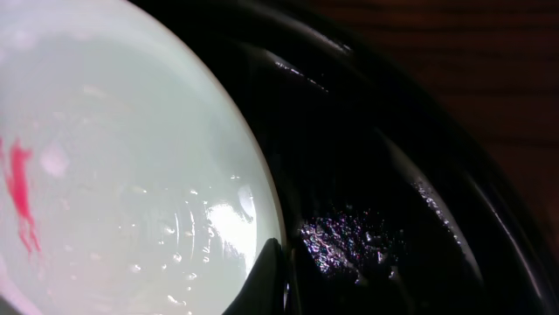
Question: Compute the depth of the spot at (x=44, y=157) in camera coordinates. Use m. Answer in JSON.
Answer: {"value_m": 0.119}

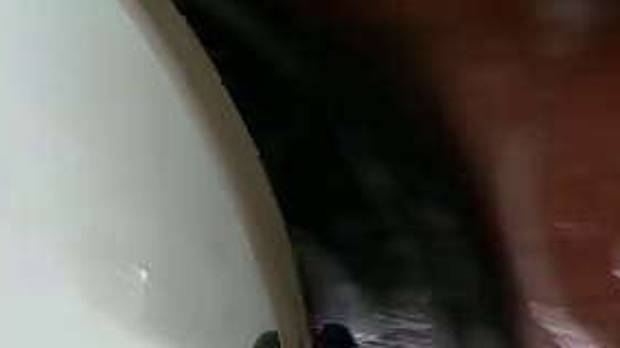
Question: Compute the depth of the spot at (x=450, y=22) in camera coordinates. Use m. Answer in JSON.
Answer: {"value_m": 0.184}

